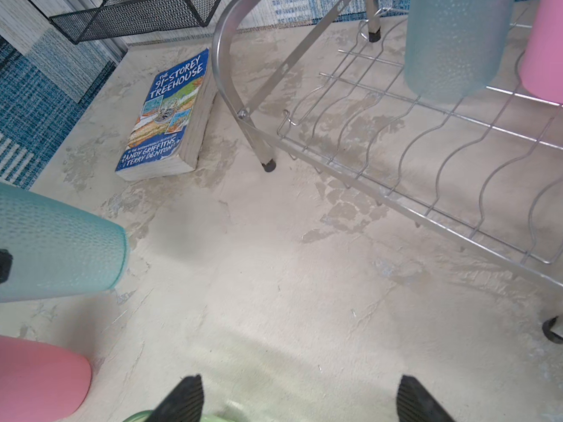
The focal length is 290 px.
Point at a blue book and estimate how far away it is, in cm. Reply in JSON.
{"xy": [162, 149], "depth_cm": 39.8}
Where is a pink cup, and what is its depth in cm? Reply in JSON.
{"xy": [2, 384], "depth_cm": 23.8}
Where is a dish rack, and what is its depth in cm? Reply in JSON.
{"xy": [376, 162], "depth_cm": 31.8}
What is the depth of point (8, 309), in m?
0.414
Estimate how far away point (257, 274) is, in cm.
30.8
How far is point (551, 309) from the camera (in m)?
0.216
